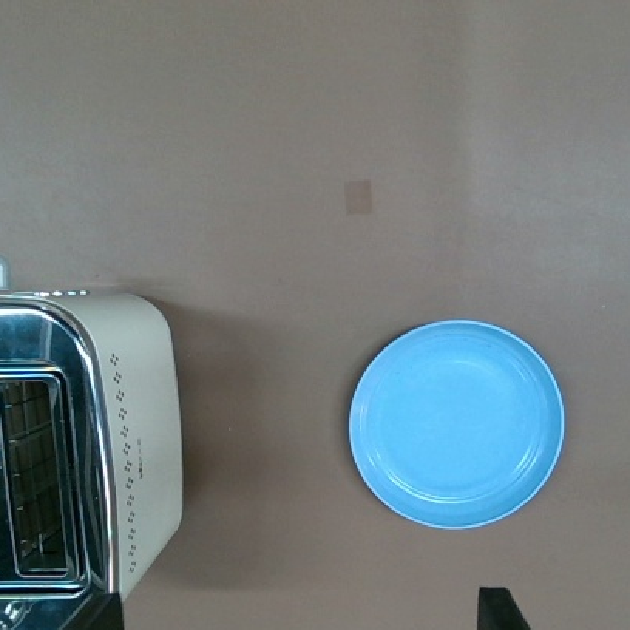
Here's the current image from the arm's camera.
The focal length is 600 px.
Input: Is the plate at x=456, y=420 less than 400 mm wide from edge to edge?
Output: Yes
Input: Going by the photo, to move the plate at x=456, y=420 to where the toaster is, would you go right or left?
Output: Left
